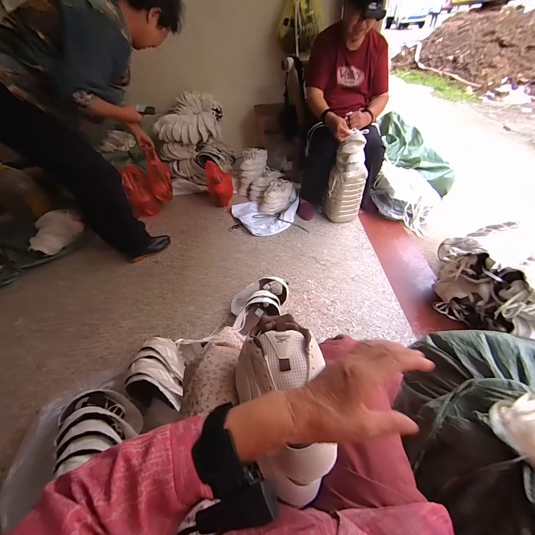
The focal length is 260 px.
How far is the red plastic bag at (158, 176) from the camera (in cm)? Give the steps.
Edges: (153, 149), (162, 203)
Real span ≈ 32.3 cm
Apparent span = √((162 - 153)² + (203 - 149)²) = 55 px
Distance from the camera = focal length · real span / apparent span = 260 · 32.3 / 55 = 152.7 cm
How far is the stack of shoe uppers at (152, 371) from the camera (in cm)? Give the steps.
Edges: (170, 339), (170, 406)
Real span ≈ 21.3 cm
Apparent span = 406 - 339 = 67 px
Distance from the camera = focal length · real span / apparent span = 260 · 21.3 / 67 = 82.7 cm
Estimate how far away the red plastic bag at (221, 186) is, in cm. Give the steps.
Edges: (212, 161), (219, 207)
Real span ≈ 29.0 cm
Apparent span = √((219 - 212)² + (207 - 161)²) = 47 px
Distance from the camera = focal length · real span / apparent span = 260 · 29.0 / 47 = 160.4 cm
